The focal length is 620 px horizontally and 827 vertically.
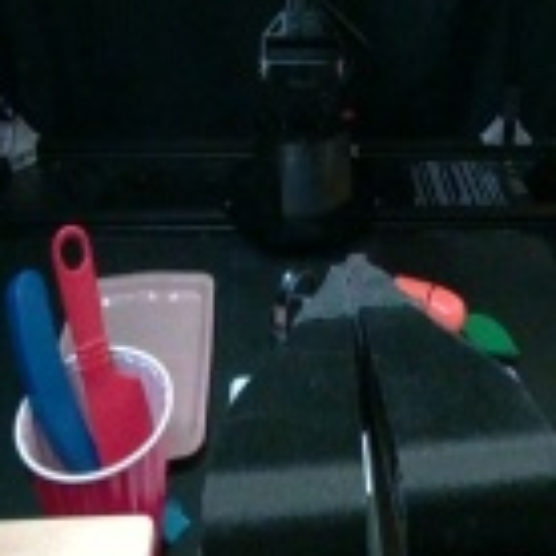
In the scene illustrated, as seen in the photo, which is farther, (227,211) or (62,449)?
(227,211)

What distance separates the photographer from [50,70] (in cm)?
83.0

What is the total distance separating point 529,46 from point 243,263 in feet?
1.342

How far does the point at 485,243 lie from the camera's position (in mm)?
632

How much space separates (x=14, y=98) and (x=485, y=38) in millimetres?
605

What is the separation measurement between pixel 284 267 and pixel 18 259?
27.9cm

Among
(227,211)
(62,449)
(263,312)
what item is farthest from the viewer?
(227,211)

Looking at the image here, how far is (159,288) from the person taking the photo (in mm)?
613

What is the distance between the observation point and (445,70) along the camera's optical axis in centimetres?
76.5

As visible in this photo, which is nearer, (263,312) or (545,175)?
(263,312)

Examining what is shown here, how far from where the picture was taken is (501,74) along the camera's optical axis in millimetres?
748

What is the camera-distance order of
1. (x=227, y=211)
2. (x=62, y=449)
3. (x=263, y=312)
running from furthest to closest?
(x=227, y=211), (x=263, y=312), (x=62, y=449)

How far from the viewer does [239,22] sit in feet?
2.595

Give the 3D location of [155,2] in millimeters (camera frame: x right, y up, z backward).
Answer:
(-157, 265, -792)

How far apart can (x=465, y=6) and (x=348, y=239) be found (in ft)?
0.938

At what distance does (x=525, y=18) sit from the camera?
719 mm

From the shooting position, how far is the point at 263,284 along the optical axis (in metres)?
0.614

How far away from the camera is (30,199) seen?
76.2 cm

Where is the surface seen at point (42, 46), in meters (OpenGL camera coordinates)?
(-0.305, 0.226, -0.817)

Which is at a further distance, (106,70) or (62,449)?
(106,70)

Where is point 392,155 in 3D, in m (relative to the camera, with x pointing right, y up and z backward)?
(0.142, 0.113, -0.749)

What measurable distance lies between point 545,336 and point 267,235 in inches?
11.06

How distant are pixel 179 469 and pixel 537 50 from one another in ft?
1.846
